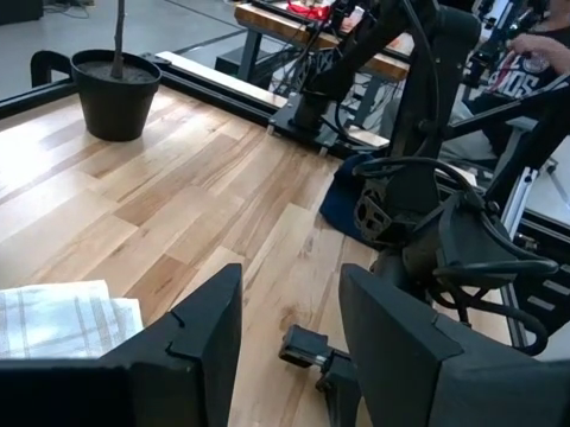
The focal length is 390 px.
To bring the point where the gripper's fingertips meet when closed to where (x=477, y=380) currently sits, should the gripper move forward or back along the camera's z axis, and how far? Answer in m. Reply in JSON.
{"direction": "back", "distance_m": 0.058}

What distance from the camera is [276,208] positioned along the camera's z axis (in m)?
0.546

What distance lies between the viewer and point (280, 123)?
2.379ft

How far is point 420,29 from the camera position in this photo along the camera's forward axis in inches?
14.88

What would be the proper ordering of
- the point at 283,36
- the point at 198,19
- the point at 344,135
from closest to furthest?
the point at 344,135 < the point at 283,36 < the point at 198,19

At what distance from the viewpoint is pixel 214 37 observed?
4.263 metres

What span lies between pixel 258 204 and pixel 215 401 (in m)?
0.472

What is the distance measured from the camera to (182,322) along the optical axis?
0.069 m

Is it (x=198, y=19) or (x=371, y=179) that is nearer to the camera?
(x=371, y=179)

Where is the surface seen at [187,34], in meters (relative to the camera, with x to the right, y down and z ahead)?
(-1.047, -1.909, 4.054)

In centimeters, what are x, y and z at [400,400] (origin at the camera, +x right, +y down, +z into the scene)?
(2.2, 3.5, 7.3)

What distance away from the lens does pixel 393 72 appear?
160.4 centimetres

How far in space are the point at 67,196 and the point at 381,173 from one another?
35.7 centimetres

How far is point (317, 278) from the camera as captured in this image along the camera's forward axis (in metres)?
0.458

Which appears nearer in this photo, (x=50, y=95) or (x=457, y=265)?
(x=457, y=265)

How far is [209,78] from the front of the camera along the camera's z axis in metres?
0.821

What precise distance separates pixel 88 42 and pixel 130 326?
3743 mm

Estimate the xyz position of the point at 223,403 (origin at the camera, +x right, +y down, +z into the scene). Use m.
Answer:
(-0.013, 0.041, 0.080)

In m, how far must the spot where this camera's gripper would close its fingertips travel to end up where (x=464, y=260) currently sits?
0.214

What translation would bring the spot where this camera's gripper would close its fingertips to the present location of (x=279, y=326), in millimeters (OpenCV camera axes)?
(-9, 94, 276)

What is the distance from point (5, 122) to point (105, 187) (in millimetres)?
194

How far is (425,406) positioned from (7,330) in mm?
312

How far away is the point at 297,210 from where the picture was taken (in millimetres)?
556

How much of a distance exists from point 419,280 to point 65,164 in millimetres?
443

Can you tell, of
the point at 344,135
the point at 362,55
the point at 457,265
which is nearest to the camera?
the point at 457,265

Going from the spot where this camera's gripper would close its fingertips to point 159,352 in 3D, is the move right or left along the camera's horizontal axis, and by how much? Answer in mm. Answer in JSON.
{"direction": "left", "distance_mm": 23}

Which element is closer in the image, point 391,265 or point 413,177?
point 391,265
